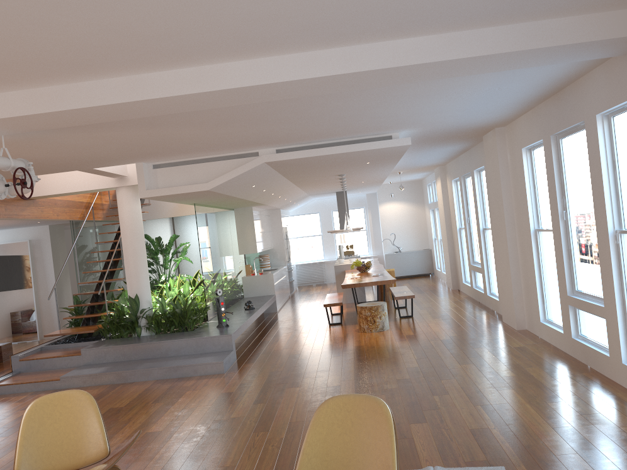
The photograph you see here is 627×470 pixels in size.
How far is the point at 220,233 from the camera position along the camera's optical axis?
409 inches

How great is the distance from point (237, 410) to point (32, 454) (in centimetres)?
213

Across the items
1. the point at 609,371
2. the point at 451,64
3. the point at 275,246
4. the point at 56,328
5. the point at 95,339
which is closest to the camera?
the point at 451,64

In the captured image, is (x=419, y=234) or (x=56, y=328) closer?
(x=56, y=328)

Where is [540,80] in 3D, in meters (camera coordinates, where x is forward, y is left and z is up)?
(4.89, -1.99, 1.35)

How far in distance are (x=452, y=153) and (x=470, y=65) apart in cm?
631

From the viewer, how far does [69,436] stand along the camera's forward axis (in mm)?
3610

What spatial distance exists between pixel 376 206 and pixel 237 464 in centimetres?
1299

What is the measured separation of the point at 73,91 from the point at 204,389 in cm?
365

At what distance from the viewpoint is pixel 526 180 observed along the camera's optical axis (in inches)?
267

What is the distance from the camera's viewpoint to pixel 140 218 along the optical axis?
8.27 metres

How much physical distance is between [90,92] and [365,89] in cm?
206

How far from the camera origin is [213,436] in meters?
4.67

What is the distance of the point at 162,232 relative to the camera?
12.6 m

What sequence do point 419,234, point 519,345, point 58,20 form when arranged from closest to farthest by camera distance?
point 58,20 → point 519,345 → point 419,234

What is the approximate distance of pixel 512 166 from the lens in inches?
285

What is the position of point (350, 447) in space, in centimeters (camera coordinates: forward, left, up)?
(283, -19, -108)

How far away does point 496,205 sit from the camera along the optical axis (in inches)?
306

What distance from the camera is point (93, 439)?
3604 mm

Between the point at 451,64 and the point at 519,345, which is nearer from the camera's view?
the point at 451,64

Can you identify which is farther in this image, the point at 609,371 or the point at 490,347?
the point at 490,347

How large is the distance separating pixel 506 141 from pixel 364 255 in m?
9.63

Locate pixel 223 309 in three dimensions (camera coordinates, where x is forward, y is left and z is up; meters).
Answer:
(8.13, 1.32, -1.09)
